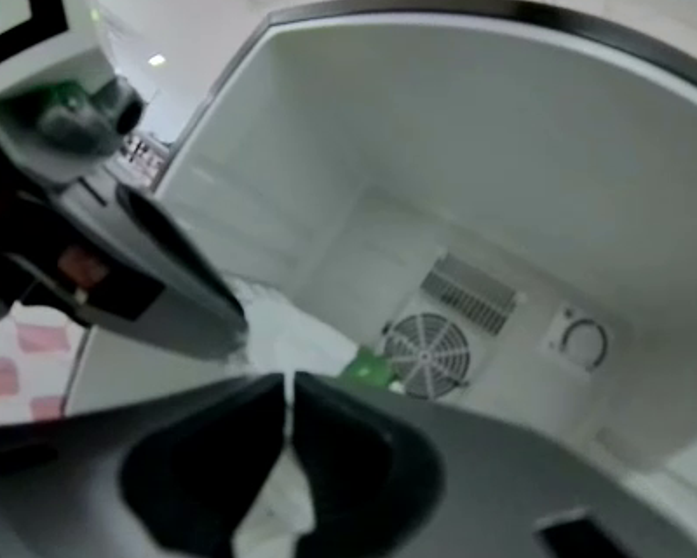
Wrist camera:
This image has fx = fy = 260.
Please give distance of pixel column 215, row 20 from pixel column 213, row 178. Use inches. about 158.4 in
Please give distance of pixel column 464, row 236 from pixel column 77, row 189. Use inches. about 11.5 in
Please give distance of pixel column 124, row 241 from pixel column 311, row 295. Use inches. about 10.2 in
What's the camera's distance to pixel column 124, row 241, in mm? about 62 mm
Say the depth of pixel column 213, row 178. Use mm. about 164 mm
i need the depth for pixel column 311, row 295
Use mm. about 317 mm
